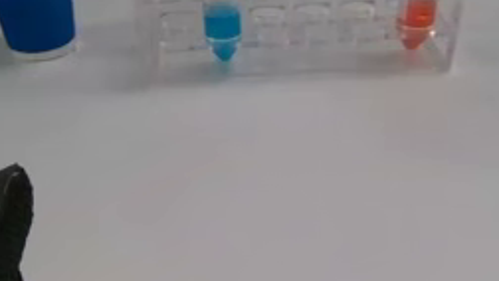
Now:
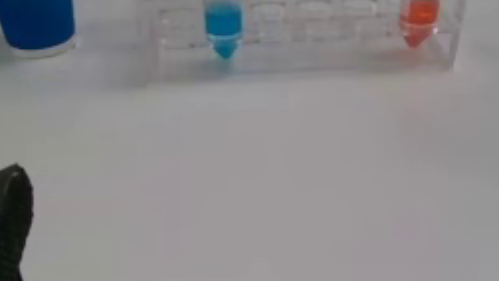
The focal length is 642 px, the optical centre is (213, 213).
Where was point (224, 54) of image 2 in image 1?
[223, 56]
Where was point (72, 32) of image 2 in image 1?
[72, 35]
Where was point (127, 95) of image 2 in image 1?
[127, 98]
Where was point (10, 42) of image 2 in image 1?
[11, 45]
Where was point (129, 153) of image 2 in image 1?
[129, 155]
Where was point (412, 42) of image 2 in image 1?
[410, 45]
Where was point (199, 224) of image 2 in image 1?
[198, 225]
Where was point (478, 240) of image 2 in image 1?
[475, 240]
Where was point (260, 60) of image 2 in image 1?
[259, 62]
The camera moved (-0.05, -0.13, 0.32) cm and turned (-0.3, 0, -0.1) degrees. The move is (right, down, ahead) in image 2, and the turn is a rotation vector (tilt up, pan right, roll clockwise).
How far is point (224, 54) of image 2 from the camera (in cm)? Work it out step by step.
In image 1: (223, 56)
Lens distortion: small
With the camera's turn undone = (223, 56) rotated by (0.3, 0, 0.1) degrees = (223, 52)
Parallax in y = 52 − 54 = -2 px, too small to triangulate
Depth ≈ 49.0 cm
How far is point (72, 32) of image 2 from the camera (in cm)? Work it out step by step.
In image 1: (72, 35)
Lens distortion: small
With the camera's turn undone = (72, 35) rotated by (0.3, 0, 0.1) degrees = (72, 31)
Parallax in y = 31 − 32 = -1 px, too small to triangulate
Depth ≈ 54.7 cm
